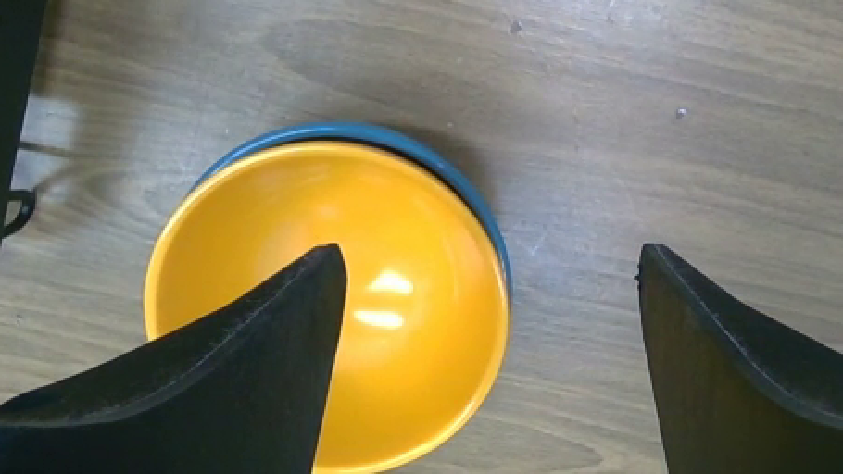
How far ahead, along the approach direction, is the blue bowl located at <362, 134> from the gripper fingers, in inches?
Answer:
About 3.0 inches.
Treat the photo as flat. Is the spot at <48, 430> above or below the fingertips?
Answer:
Below.
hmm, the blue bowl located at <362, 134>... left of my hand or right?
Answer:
Left.
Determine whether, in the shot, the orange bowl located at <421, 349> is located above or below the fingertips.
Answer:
Below.
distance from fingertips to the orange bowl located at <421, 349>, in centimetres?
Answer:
About 12.3 centimetres.
